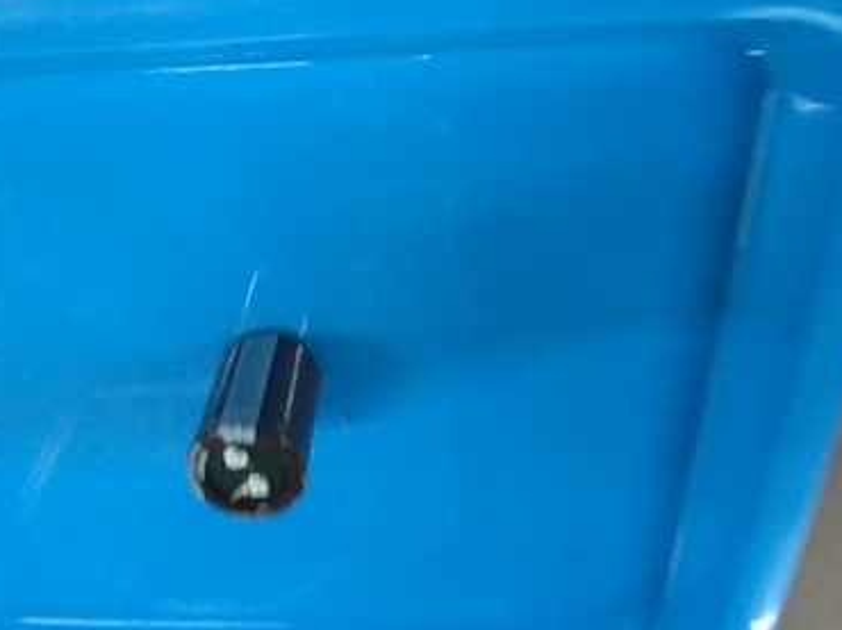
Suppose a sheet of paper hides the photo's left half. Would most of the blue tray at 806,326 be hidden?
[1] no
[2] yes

[1] no

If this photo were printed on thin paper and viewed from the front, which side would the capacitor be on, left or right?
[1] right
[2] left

[2] left

